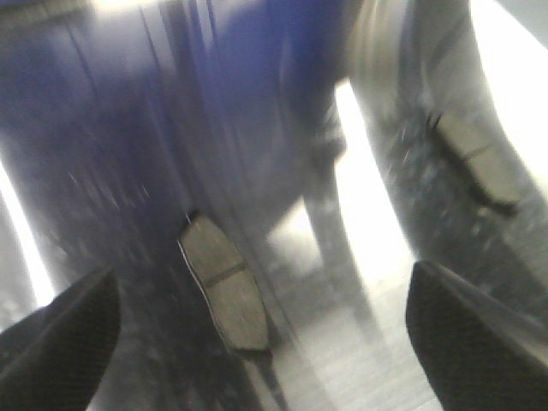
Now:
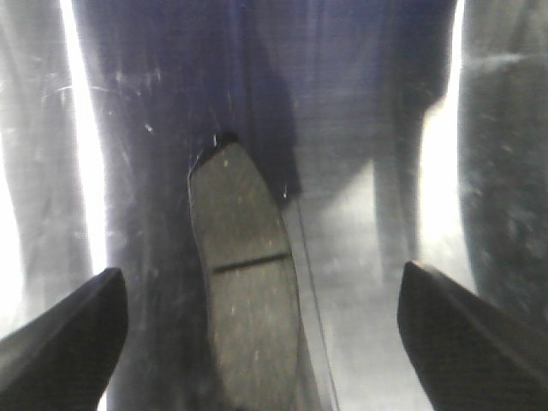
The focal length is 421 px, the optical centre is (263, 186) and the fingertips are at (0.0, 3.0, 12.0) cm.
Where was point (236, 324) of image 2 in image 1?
[227, 307]
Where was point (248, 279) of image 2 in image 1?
[227, 283]
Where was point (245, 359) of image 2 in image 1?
[237, 322]
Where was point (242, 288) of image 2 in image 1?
[225, 288]
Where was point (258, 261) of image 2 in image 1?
[230, 272]
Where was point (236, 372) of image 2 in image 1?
[234, 331]
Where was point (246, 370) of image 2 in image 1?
[239, 328]
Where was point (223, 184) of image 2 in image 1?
[201, 240]
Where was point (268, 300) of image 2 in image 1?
[241, 291]
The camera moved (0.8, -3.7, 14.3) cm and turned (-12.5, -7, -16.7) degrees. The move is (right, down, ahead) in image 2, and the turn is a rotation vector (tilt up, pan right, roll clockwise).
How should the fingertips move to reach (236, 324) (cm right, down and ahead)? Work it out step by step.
Same point in image 1: (227, 307)
Lens distortion: small
Corrected for the turn = (227, 307) rotated by (12.5, 7, 16.7) degrees = (260, 205)
Parallax in y = 205 - 324 = -119 px
Pixels from centre = 205 - 186 = 19 px
Depth = (focal length * move down - pixels from centre * move ahead) / parallax = (421 * (-3.7) - 19 * 14.3) / (-119) = (-1557.7 - 271.7) / (-119) = -1829.4 / (-119) = 15.4 cm
Right of the camera = (x - centre x) * depth / focal length = (236 - 263) * 15.4 / 421 = -1.0 cm
Down from the camera = (y - centre y) * depth / focal length = (324 - 186) * 15.4 / 421 = 5.0 cm
Offset = (right, down, depth) - fingertips = (-1.0, 5.0, 15.4) - (0.0, 3.0, 12.0) = (-1.0, 2.0, 3.4) cm
Would closing now pinch that exact spot? no
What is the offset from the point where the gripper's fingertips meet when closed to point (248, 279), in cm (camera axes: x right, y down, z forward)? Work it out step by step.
Same point in image 1: (227, 283)
Lens distortion: small
Corrected for the turn = (227, 283) rotated by (12.5, 7, 16.7) degrees = (266, 184)
Parallax in y = 184 - 279 = -95 px
Pixels from centre = 184 - 186 = -2 px
Depth = (focal length * move down - pixels from centre * move ahead) / parallax = (421 * (-3.7) - (-2) * 14.3) / (-95) = (-1557.7 - (-28.6)) / (-95) = -1529.1 / (-95) = 16.1 cm
Right of the camera = (x - centre x) * depth / focal length = (248 - 263) * 16.1 / 421 = -0.6 cm
Down from the camera = (y - centre y) * depth / focal length = (279 - 186) * 16.1 / 421 = 3.6 cm
Offset = (right, down, depth) - fingertips = (-0.6, 3.6, 16.1) - (0.0, 3.0, 12.0) = (-0.6, 0.6, 4.1) cm
Would closing now pinch that exact spot? no
